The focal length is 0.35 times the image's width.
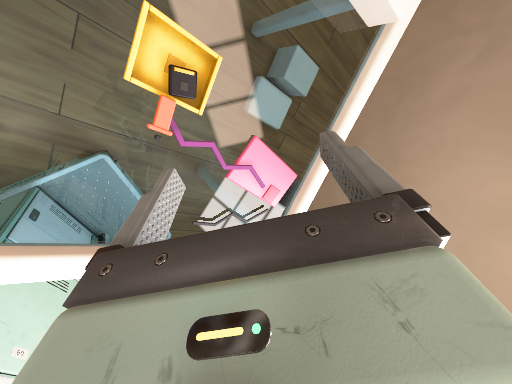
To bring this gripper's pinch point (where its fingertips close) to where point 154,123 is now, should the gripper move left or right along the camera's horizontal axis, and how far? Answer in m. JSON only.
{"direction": "left", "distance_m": 0.164}

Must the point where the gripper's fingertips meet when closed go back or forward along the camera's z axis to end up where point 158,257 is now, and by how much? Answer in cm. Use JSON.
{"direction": "back", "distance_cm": 8.5}

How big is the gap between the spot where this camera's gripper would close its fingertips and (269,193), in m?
0.44

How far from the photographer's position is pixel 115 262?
69 mm

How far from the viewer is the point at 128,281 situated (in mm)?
61

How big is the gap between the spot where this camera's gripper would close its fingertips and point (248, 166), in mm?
352

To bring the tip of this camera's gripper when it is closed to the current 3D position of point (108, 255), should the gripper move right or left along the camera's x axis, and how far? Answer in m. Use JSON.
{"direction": "left", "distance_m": 0.048}

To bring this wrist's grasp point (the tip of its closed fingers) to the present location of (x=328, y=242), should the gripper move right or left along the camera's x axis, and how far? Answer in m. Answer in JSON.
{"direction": "right", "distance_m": 0.027}

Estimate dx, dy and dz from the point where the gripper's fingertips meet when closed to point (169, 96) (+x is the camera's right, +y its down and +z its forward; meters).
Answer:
(-0.144, -0.142, 0.186)

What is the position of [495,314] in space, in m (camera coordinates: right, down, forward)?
(0.044, 0.022, 0.035)

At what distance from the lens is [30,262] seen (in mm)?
328

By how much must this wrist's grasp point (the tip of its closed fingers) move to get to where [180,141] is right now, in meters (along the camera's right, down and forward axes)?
(-0.143, -0.077, 0.234)

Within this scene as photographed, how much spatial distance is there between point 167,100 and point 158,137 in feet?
0.21

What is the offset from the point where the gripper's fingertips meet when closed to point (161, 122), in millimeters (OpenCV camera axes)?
(-155, -96, 181)

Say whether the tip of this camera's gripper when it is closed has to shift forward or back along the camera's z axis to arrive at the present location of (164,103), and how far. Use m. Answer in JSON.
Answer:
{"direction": "forward", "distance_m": 0.177}

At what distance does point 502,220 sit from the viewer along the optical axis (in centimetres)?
110.0

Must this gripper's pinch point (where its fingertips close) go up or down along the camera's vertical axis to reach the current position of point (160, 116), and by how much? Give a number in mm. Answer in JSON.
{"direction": "up", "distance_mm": 105}

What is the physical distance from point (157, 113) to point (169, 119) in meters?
0.02

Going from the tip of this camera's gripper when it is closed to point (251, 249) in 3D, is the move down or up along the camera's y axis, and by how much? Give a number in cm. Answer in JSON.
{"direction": "down", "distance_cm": 4.1}
